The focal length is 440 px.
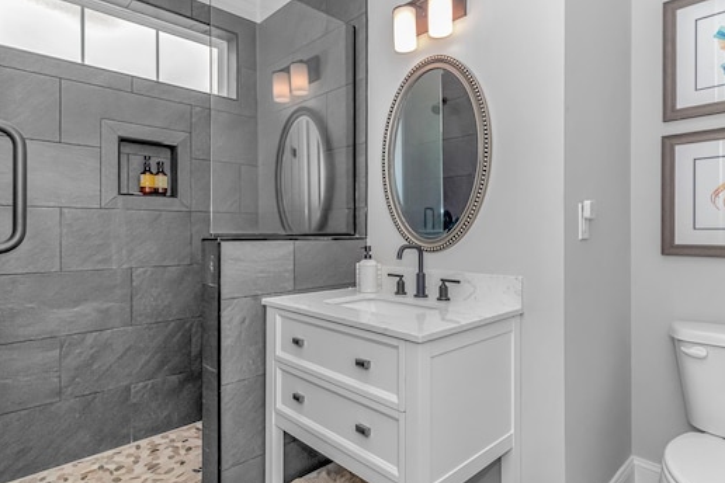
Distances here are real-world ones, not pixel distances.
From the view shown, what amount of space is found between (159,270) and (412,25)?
1.85 m

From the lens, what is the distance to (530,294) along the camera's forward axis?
1547mm

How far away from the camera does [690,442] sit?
5.09ft

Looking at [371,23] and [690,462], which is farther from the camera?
[371,23]

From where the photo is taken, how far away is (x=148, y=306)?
243 cm

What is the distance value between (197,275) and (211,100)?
1.02 meters

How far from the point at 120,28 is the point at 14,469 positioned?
7.47ft

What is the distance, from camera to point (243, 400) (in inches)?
68.3

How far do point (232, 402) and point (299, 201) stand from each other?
3.29ft

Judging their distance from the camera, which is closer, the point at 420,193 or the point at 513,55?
the point at 513,55

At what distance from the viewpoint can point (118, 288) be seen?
2.32 metres

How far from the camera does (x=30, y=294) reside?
6.77 ft

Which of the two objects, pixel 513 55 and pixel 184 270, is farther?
pixel 184 270

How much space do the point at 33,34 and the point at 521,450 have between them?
2.84 m

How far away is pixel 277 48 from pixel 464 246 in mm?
1446

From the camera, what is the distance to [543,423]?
154 cm

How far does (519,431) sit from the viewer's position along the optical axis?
5.22ft

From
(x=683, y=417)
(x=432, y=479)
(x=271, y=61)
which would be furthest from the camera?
(x=271, y=61)

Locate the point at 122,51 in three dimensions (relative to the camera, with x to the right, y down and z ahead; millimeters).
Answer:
(-1328, -1055, 2367)

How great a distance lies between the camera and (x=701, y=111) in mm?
1730

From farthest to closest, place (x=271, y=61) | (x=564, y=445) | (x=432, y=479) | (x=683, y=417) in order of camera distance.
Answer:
(x=271, y=61)
(x=683, y=417)
(x=564, y=445)
(x=432, y=479)

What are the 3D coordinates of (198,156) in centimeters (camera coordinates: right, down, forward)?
(-98, -51, 257)

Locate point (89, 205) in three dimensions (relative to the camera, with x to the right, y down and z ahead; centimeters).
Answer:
(-140, -18, 221)
